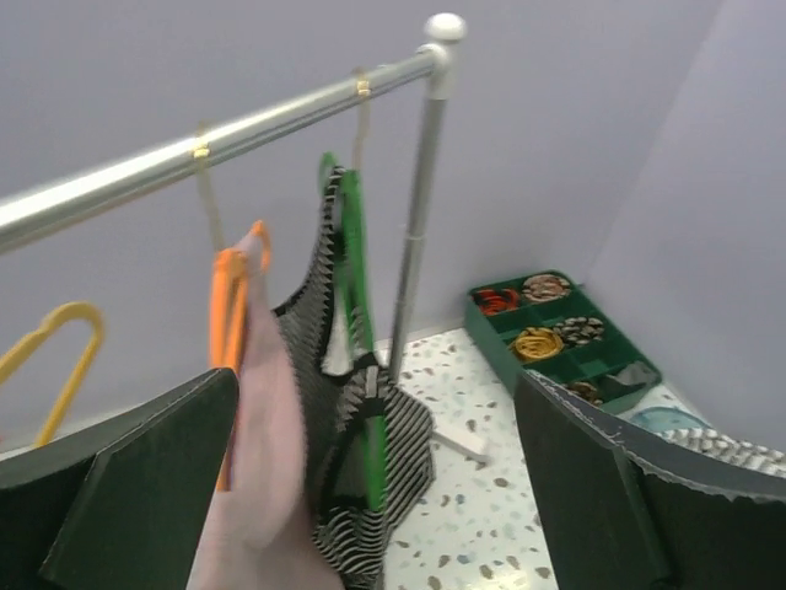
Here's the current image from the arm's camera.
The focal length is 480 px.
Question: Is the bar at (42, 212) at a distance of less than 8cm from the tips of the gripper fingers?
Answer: No.

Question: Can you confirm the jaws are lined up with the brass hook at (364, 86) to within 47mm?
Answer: Yes.

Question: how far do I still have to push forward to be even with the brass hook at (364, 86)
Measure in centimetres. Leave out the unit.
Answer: 22.9

